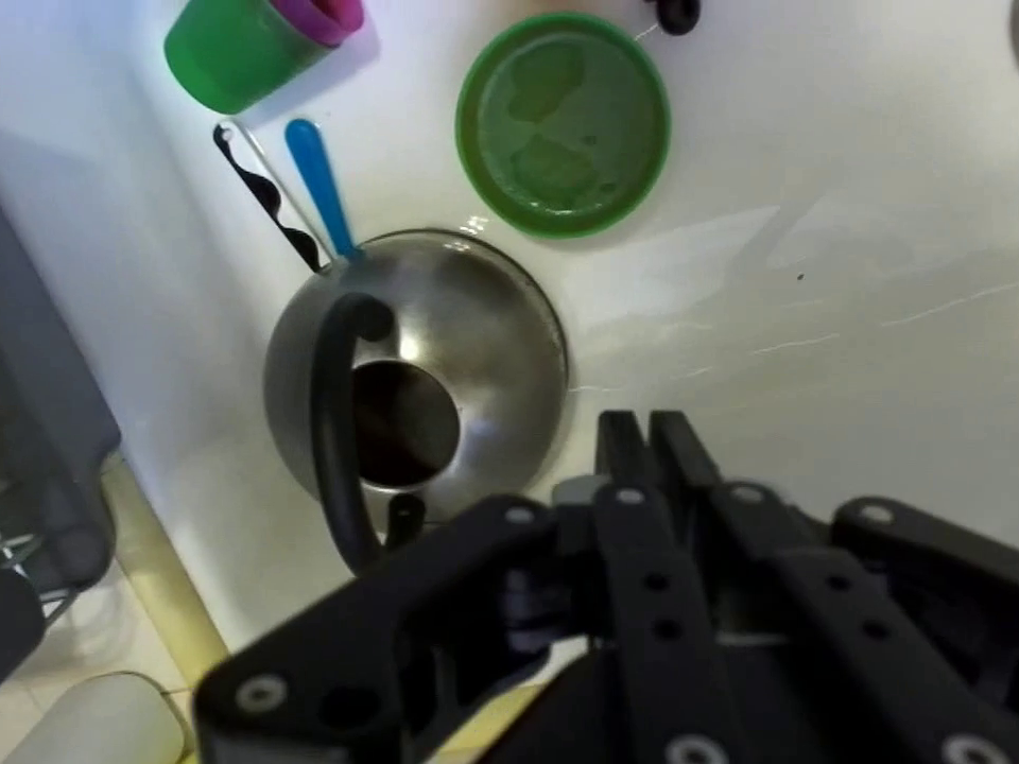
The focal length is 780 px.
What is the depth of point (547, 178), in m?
0.463
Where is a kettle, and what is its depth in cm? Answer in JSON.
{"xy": [418, 343], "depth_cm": 41.0}
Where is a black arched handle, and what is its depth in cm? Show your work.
Pixel: (357, 319)
Edge pixels: (341, 555), (355, 292)
Span in the image = sqrt((355 - 341)^2 + (555 - 292)^2) = 263 px
True span ≈ 12.0 cm
Distance = focal length * true span / span in the image = 780 * 12.0 / 263 = 35.6 cm
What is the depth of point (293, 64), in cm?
44.5
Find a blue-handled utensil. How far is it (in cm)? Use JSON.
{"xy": [300, 134], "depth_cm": 49.9}
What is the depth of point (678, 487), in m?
0.145
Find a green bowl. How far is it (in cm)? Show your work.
Pixel: (564, 113)
Edge pixels: (456, 125), (669, 125)
Span in the image = 669 - 456 = 213 px
True span ≈ 11.9 cm
Distance = focal length * true span / span in the image = 780 * 11.9 / 213 = 43.6 cm
